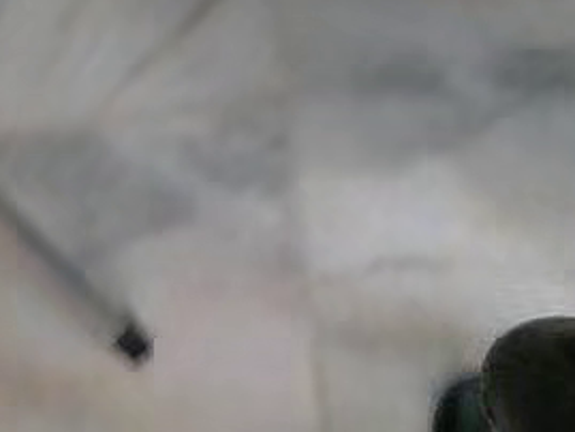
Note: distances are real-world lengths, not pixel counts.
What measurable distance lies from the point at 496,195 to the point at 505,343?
23.18 inches

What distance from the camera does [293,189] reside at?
689mm

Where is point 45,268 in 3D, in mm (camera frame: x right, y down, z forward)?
(-167, 36, 586)

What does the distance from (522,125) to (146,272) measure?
30.7cm

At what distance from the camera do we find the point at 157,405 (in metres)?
0.66

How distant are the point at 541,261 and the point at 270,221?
0.663ft

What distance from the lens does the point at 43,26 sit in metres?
0.75

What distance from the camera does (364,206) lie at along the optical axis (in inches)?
26.93

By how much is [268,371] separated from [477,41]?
30.0cm

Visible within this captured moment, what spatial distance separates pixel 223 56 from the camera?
2.367 ft

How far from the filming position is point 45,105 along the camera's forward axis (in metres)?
0.73

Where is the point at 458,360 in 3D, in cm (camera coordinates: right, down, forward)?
(12.4, 10.7, 65.8)

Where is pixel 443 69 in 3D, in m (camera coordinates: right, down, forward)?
(0.117, -0.111, 0.707)

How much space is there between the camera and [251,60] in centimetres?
71.9

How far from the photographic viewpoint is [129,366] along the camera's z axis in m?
0.67

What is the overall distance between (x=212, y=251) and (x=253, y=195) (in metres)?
0.05

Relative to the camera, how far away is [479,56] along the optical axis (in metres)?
0.71

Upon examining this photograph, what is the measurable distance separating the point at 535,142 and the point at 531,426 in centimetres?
62.0
